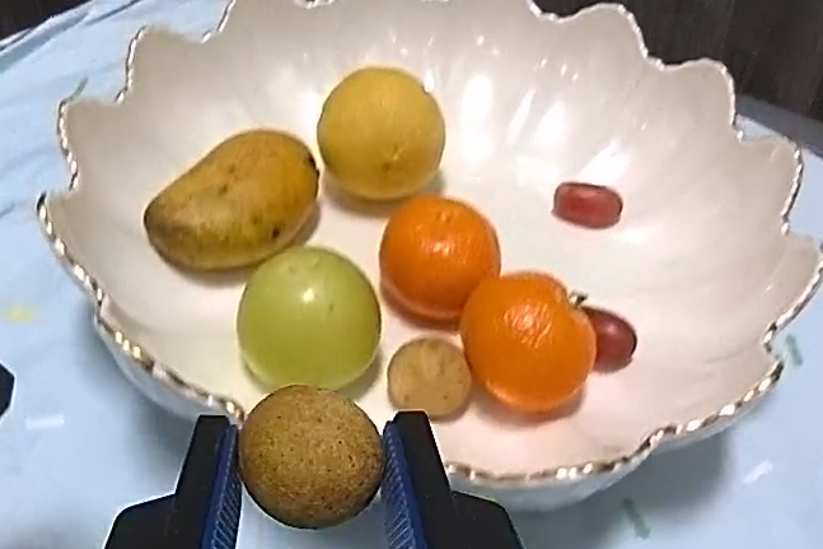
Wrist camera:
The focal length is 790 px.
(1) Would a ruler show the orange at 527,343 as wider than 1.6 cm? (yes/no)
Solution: yes
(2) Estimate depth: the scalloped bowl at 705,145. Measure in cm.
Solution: 30.0 cm
